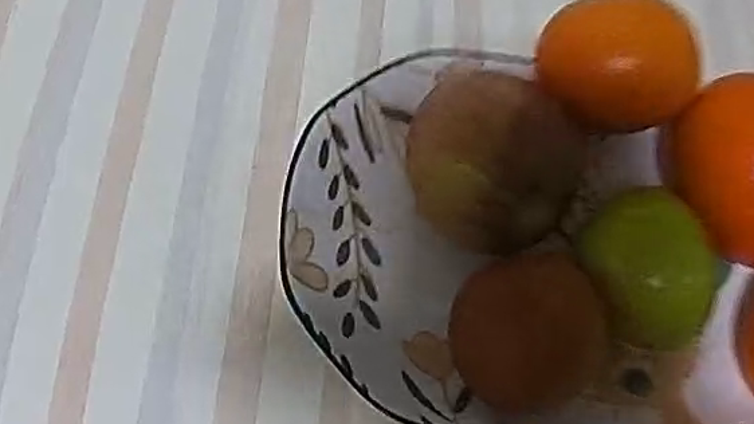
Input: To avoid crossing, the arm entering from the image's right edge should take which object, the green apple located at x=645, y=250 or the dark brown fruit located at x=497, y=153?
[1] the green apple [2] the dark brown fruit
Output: [1] the green apple
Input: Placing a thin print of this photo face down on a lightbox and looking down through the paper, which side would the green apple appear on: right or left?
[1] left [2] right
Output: [1] left
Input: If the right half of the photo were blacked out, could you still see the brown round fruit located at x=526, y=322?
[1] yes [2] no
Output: [2] no
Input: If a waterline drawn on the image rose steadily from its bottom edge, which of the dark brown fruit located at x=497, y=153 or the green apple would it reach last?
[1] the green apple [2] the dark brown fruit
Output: [2] the dark brown fruit
